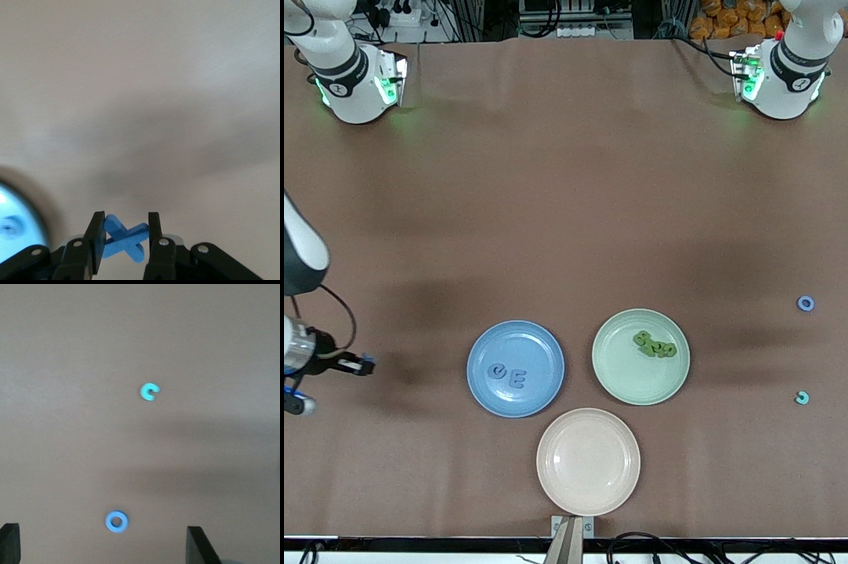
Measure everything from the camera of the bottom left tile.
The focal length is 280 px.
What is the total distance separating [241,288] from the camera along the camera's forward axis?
0.422 meters

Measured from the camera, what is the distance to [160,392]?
1.389ft

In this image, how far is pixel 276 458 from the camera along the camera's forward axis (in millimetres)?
440

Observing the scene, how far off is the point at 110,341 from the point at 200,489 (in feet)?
0.850

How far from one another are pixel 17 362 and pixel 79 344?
0.094m

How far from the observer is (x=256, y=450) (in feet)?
1.434

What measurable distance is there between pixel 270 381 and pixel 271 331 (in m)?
0.072

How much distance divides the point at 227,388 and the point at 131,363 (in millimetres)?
147

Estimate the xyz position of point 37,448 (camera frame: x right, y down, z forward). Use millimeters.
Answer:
(-154, 36, 417)

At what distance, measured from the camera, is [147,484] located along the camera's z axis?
43.0 cm

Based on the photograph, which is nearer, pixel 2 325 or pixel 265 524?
pixel 2 325

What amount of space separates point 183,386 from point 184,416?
43 mm

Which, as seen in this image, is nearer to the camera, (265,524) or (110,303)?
(110,303)

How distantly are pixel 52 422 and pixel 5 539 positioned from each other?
303 millimetres

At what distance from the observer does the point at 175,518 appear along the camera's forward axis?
43.6 cm

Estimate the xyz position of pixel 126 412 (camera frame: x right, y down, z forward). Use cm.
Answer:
(-2.0, -1.7, 42.2)

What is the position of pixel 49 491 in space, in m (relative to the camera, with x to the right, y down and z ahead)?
(-0.139, 0.104, 0.421)

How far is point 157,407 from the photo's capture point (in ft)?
1.392

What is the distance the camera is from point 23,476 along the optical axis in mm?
418

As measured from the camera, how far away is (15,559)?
0.139 m
